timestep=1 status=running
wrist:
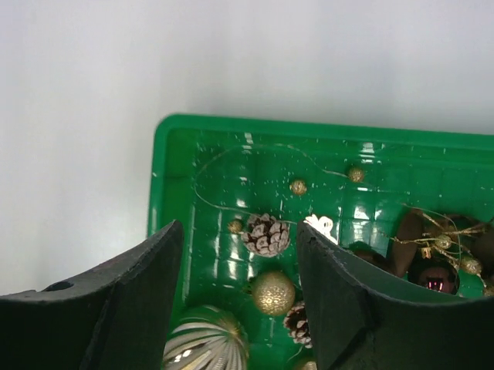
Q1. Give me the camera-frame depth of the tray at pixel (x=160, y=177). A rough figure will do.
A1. Approx. 0.24 m

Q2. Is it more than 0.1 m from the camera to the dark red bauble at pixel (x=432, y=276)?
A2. Yes

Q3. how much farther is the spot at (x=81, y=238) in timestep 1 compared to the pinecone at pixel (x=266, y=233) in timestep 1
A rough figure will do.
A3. Approx. 0.06 m

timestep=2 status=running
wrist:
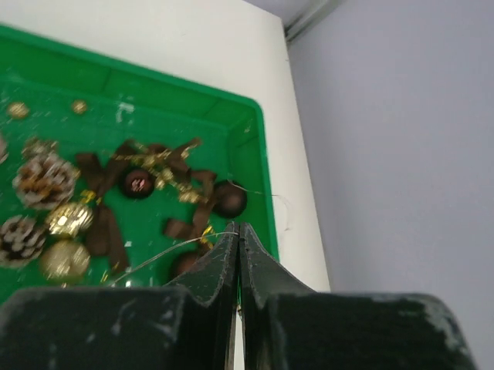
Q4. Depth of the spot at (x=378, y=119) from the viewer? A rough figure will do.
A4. Approx. 0.48 m

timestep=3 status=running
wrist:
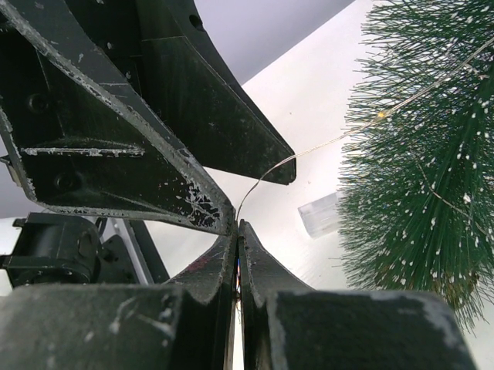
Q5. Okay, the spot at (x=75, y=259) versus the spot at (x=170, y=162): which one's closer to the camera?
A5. The spot at (x=170, y=162)

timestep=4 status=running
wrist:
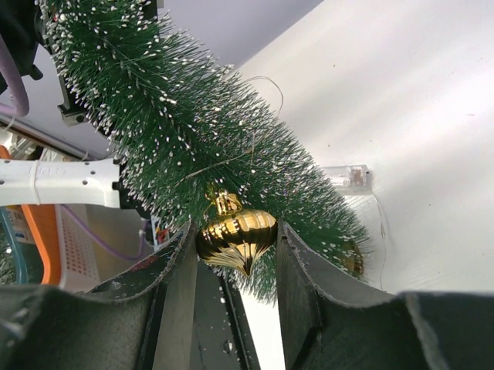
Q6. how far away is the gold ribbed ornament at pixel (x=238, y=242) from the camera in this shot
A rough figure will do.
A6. Approx. 0.13 m

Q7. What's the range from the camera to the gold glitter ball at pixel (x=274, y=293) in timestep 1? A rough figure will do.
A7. Approx. 0.25 m

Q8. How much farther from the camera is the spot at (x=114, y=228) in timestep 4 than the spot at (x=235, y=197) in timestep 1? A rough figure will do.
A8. 0.39 m

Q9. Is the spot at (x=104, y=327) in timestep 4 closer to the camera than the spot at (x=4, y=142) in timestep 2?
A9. Yes

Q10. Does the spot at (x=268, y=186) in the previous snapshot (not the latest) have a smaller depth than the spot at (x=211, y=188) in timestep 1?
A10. No

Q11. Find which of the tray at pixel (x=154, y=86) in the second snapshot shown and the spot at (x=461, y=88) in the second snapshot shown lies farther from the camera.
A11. The spot at (x=461, y=88) in the second snapshot shown

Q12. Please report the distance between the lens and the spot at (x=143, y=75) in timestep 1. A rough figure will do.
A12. Approx. 0.30 m

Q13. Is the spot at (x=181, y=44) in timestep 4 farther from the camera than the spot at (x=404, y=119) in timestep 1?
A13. No

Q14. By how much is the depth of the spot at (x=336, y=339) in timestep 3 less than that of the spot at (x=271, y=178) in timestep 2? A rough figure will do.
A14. 0.43 m

